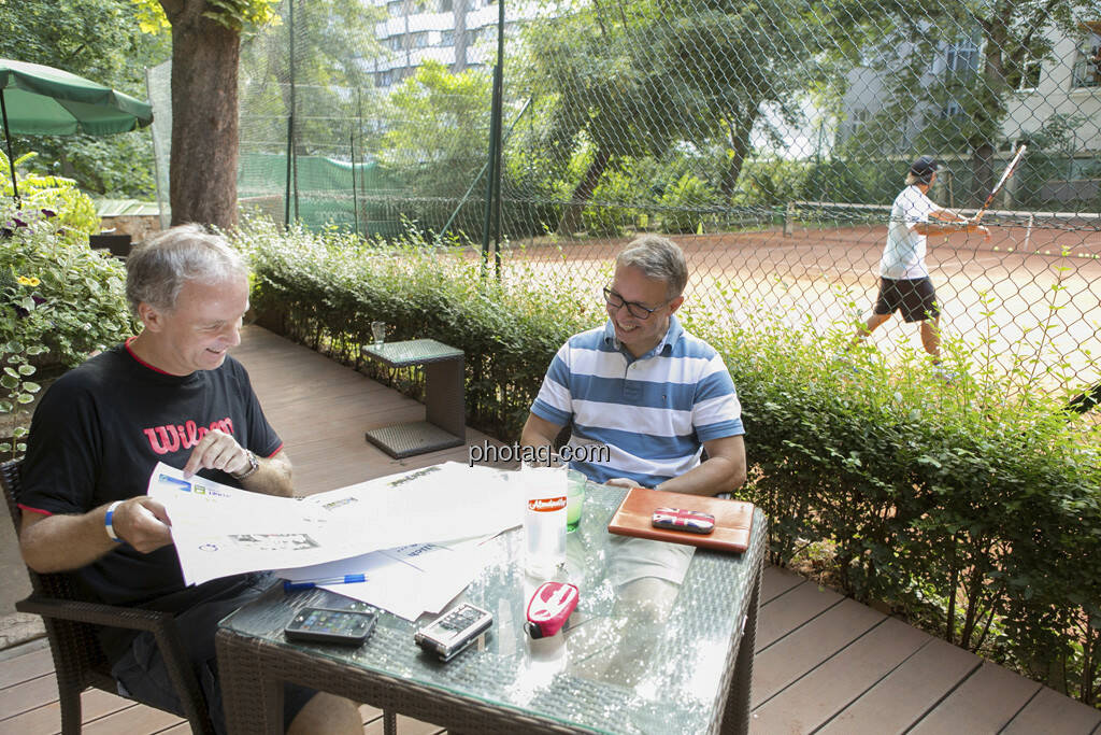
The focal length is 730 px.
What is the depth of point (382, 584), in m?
1.226
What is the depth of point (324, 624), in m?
1.058
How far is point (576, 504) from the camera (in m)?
1.453
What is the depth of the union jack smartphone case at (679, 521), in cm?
138.3
